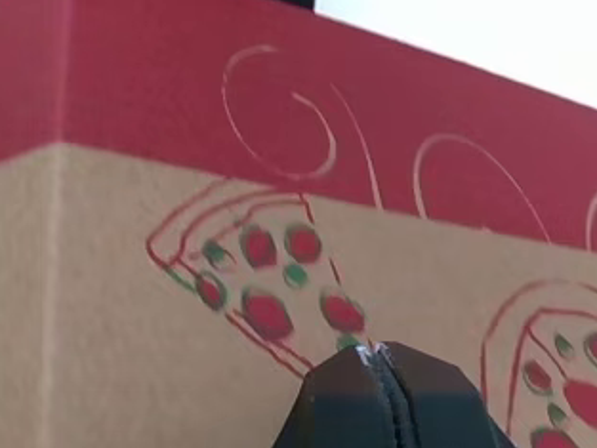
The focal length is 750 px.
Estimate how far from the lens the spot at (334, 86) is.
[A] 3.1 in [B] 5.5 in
[B] 5.5 in
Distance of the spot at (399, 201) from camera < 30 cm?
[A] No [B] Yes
[B] Yes
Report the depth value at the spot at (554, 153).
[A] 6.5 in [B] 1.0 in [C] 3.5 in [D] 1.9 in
[A] 6.5 in
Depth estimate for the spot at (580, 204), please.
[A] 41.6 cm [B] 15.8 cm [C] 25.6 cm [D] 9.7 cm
[B] 15.8 cm
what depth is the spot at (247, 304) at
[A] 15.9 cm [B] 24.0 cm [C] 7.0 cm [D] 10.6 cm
[D] 10.6 cm
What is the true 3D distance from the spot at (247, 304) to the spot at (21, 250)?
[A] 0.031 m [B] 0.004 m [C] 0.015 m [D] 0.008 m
[A] 0.031 m
